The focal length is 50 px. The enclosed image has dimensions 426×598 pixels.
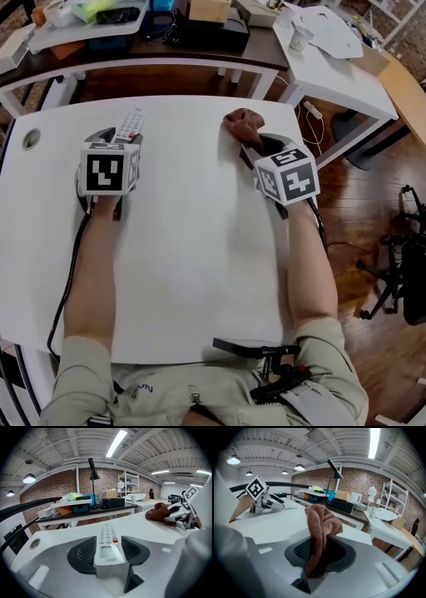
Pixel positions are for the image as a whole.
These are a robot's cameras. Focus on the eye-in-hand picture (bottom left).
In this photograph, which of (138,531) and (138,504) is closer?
(138,531)

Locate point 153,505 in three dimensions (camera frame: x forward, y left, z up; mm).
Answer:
(557, -647, 85)

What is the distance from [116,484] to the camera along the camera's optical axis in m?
2.554

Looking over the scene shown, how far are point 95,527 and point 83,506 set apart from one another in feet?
0.933

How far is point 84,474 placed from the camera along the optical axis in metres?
1.941

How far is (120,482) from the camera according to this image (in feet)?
2.793

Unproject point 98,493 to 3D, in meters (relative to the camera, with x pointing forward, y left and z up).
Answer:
(2.413, 0.429, 0.936)

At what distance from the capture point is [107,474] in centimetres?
225.0

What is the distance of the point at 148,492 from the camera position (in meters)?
3.590

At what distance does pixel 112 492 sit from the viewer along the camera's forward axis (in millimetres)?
481

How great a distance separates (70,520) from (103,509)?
311mm

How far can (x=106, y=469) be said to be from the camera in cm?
216.4

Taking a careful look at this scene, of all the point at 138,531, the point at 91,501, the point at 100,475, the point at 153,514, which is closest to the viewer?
the point at 138,531

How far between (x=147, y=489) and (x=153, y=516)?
5100 millimetres

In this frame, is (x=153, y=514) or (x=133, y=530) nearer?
(x=133, y=530)

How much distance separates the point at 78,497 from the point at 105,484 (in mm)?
2352

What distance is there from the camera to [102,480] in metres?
2.272
